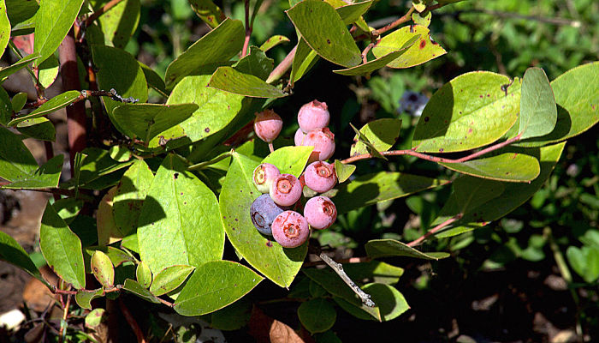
Question: In three-dimensional space, how far apart are the unripe pink blueberry at 290,229 and the ripe blue blueberry at 264,213? A rough figure will do. Tell me briefly.
Answer: That's roughly 1 centimetre.

Question: the depth at the spot at pixel 137,285? A rough figure will do. Tell me briefly.
Answer: I'd say 20 centimetres.

Question: At what distance from the camera does the unripe pink blueberry at 290,229 appear? A rough figure will do. Tell me briefly.
Answer: Looks like 19 centimetres.

Question: What's the distance between the cluster of berries at 291,186 and the thin twig at 432,157? A rough figure will do. Tell me briefly.
Answer: Approximately 4 centimetres.

Question: How far from the camera would you say the spot at pixel 460,90 is? A rough figure will do. Tell me briefly.
Answer: Estimated at 22 centimetres.

Question: What's the range from the camera to the cluster of berries? A rough figure will do. Tell me briefly.
Answer: About 19 centimetres from the camera.

